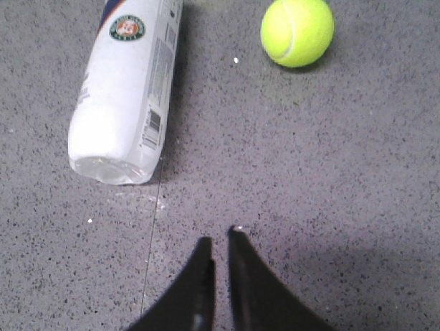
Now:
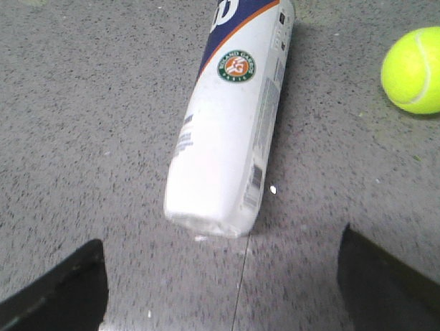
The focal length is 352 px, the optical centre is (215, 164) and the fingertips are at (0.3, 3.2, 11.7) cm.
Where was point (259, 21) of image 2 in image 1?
out of view
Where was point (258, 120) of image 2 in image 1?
[151, 72]
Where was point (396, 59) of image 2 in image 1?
[269, 19]
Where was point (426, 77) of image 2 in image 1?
[292, 31]
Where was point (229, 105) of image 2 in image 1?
[122, 60]
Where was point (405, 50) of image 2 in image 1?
[275, 11]
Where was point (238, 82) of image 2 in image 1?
[129, 41]
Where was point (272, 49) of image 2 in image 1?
[161, 14]
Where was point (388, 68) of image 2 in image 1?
[264, 29]
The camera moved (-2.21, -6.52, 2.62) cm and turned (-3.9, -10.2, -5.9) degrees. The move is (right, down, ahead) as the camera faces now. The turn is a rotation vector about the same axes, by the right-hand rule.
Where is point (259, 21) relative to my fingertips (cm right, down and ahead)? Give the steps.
Match in image 1: out of view, so can't triangulate
Depth by eye ≈ 29.0 cm
Right of the camera ≈ 3.6 cm
Down from the camera ≈ -11.6 cm
Offset = (right, down, depth) - fingertips = (3.6, -11.6, 29.0) - (0.3, 3.2, 11.7) = (3.3, -14.8, 17.3) cm
Between the fingers? no
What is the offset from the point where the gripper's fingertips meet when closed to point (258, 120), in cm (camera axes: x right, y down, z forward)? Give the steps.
Match in image 1: (151, 72)
Lens distortion: small
Corrected for the turn = (151, 72) rotated by (3.9, 10.2, 5.9) degrees = (225, 44)
Parallax in y = 44 - 120 = -76 px
Pixels from centre = 44 - 164 = -120 px
Depth = (focal length * move down - pixels from centre * move ahead) / parallax = (352 * (-6.52) - (-120) * 2.62) / (-76) = (-2295.04 - (-314.4)) / (-76) = -1980.64 / (-76) = 26.1 cm
Right of the camera = (x - centre x) * depth / focal length = (258 - 215) * 26.1 / 352 = 3.2 cm
Down from the camera = (y - centre y) * depth / focal length = (120 - 164) * 26.1 / 352 = -3.3 cm
Offset = (right, down, depth) - fingertips = (3.2, -3.3, 26.1) - (0.3, 3.2, 11.7) = (2.9, -6.5, 14.4) cm
Between the fingers? no
